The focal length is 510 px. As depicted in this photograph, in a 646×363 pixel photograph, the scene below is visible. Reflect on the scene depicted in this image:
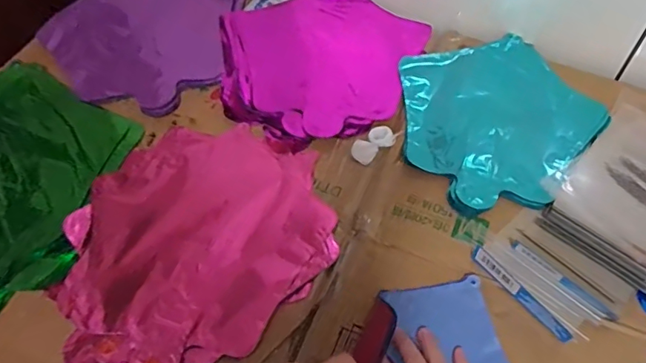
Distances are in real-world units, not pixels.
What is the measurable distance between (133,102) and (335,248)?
300 millimetres

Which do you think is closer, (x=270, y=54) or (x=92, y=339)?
(x=92, y=339)

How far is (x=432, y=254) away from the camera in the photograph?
0.492m

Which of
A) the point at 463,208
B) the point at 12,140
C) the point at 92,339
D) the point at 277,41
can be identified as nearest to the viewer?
the point at 92,339

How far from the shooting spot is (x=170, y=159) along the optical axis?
1.843 feet

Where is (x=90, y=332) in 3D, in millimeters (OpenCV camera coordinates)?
(-197, 130, 454)

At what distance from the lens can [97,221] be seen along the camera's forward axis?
1.723 ft

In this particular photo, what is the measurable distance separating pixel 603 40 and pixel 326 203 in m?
0.413

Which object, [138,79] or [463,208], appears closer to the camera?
[463,208]

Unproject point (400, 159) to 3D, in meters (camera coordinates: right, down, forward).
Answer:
(0.086, -0.024, 0.552)

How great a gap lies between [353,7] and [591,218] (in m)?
0.412

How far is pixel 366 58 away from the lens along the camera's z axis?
62.9 centimetres

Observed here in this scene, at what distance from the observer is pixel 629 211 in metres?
0.495

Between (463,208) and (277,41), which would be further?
(277,41)

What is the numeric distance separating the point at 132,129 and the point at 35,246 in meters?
0.155

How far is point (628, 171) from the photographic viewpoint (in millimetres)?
520

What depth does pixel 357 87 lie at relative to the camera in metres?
0.601

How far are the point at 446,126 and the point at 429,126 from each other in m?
0.020

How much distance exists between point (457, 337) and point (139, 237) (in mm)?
318

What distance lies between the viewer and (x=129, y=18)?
69.1cm

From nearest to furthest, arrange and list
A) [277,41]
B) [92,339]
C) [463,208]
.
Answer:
[92,339]
[463,208]
[277,41]

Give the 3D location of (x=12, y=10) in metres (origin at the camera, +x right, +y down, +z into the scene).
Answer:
(-0.576, -0.319, 1.036)

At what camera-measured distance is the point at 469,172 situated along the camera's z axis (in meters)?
0.533
